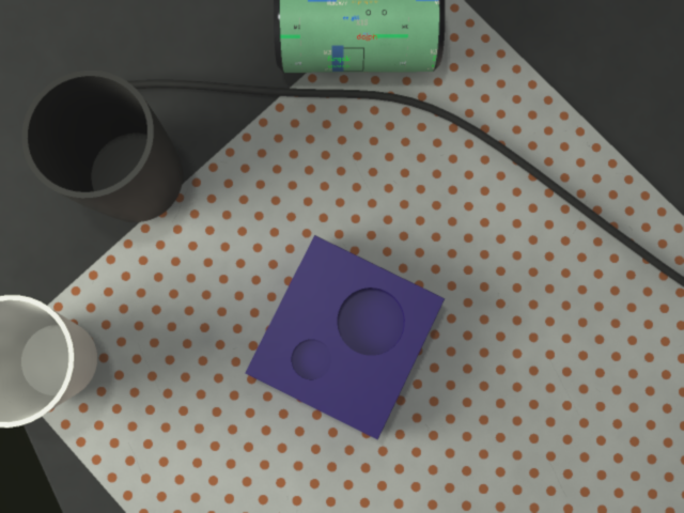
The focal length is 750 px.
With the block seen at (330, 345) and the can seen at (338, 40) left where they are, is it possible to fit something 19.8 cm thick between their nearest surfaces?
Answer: no
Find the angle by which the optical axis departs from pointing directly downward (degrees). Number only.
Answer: 8
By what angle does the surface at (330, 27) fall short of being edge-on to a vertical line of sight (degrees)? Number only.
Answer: 65
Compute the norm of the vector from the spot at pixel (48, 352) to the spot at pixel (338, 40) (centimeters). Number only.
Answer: 31.3
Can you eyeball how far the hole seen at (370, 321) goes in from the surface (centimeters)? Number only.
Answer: 0.9
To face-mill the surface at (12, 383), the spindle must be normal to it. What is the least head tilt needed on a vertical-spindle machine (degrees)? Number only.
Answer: 81
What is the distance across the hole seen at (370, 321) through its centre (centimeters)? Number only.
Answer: 4.8
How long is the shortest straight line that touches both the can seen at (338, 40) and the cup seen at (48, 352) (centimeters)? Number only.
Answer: 23.5
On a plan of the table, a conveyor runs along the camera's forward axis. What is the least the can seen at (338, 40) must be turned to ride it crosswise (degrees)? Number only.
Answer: 0
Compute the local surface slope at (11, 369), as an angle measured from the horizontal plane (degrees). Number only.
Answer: 81
